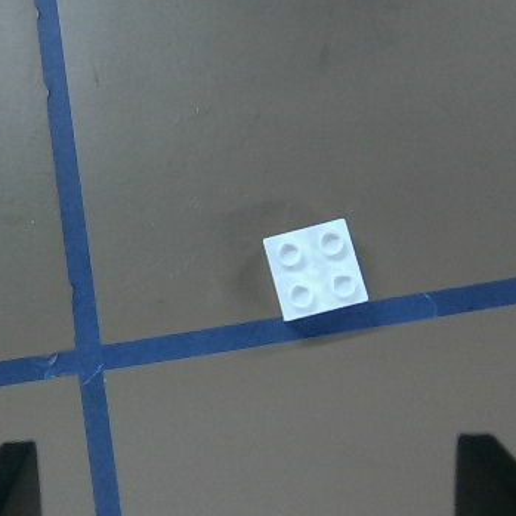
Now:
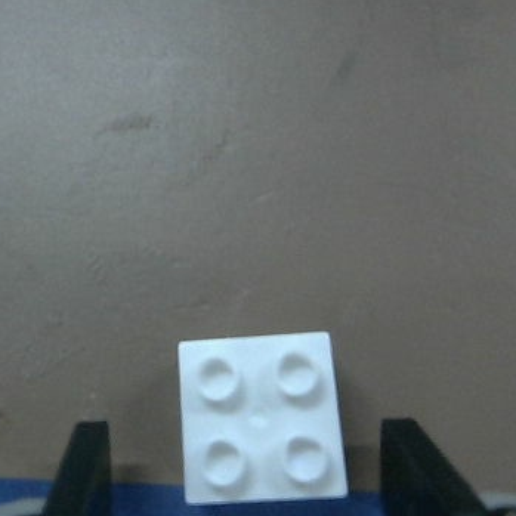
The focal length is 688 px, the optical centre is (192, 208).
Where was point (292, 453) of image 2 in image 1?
[336, 284]
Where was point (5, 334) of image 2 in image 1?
[151, 255]
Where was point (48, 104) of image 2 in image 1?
[140, 109]
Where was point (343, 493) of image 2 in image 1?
[366, 299]
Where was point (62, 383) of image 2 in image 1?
[192, 276]
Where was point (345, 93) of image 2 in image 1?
[326, 72]
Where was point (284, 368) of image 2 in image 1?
[324, 241]
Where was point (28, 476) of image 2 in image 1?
[186, 330]
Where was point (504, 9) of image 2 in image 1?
[415, 0]
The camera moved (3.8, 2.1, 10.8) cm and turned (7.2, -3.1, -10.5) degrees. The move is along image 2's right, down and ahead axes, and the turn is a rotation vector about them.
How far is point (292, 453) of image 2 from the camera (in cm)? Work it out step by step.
Same point in image 1: (336, 284)
Lens distortion: small
Without the rotation = (336, 284) rotated by (-7.2, 3.1, 10.5) degrees = (354, 404)
Shift in x = 354 - 292 = 62 px
Pixels from centre = 354 - 192 = 162 px
Depth = (focal length * move right - pixels from centre * move ahead) / shift = (688 * 3.8 - 162 * 10.8) / 62 = (2614.4 - 1749.6) / 62 = 864.8 / 62 = 13.9 cm
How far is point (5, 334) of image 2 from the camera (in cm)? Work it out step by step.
Same point in image 1: (151, 255)
Lens distortion: small
Without the rotation = (151, 255) rotated by (-7.2, 3.1, 10.5) degrees = (172, 337)
Shift in x = 172 - 5 = 167 px
Pixels from centre = 172 - 192 = -20 px
Depth = (focal length * move right - pixels from centre * move ahead) / shift = (688 * 3.8 - (-20) * 10.8) / 167 = (2614.4 - (-216)) / 167 = 2830.4 / 167 = 16.9 cm
